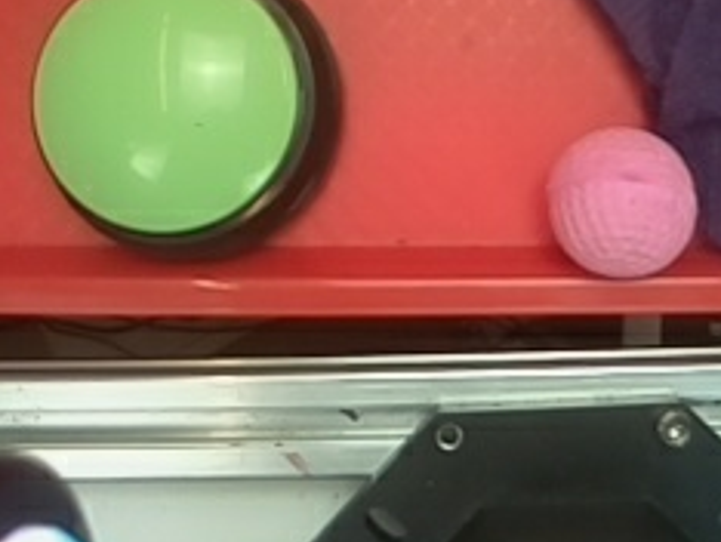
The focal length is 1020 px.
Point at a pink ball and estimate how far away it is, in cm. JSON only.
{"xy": [620, 183], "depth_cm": 26.4}
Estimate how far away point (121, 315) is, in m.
0.29
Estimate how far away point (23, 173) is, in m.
0.29
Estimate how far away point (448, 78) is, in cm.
29.7
